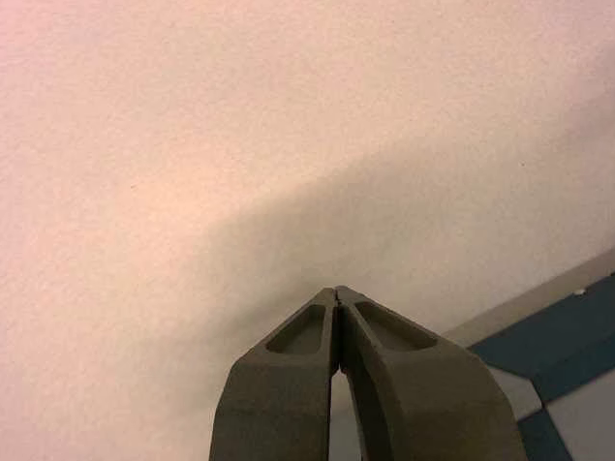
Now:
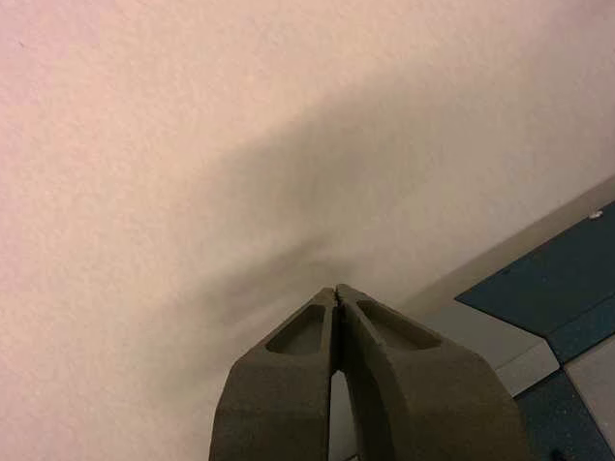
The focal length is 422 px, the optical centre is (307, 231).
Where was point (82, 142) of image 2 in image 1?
[177, 285]
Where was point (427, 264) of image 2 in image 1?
hidden
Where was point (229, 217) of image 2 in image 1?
hidden
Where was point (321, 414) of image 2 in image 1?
on the gripper
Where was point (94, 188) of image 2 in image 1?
[182, 326]
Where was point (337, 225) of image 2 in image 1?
hidden
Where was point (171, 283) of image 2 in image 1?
hidden
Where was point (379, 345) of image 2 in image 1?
on the gripper
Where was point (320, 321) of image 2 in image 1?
on the gripper
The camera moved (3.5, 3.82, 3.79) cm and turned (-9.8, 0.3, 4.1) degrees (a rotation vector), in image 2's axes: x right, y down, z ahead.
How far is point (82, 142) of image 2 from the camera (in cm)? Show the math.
Same point in image 1: (177, 285)
Lens distortion: small
With the camera's turn undone = (177, 285) rotated by (9.8, -0.3, -4.1) degrees = (177, 222)
Shift in x = 177 - 82 = 95 px
Pixels from centre = 177 - 307 = -130 px
Depth = (focal length * move right - pixels from centre * move ahead) / shift = (422 * 3.5 - (-130) * 3.79) / 95 = (1477 - (-492.7)) / 95 = 1969.7 / 95 = 20.7 cm
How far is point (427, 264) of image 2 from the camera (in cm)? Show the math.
Same point in image 1: hidden, so can't triangulate
Depth by eye ~ 20.6 cm
